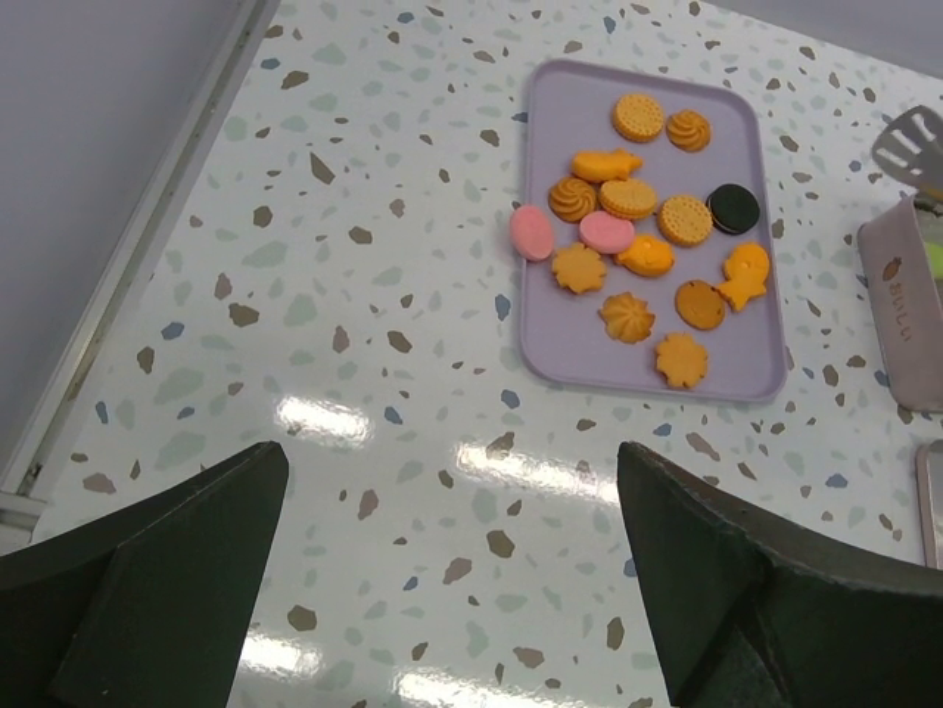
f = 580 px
**Question:** I need the distance from the fingertips to the small orange cookie at pixel (x=578, y=264).
**Answer:** 32.9 centimetres

**Question:** The lilac tray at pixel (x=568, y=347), left or right of the fingertips, and how much?
**Answer:** Right by 7.7 centimetres

**Question:** Would a 32 centimetres advance of the TCP along its approach vector fall short of the lilac tray? True or false?
**Answer:** False

